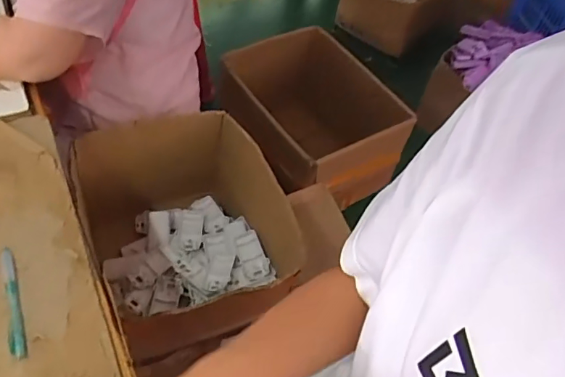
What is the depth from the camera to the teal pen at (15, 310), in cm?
49.4
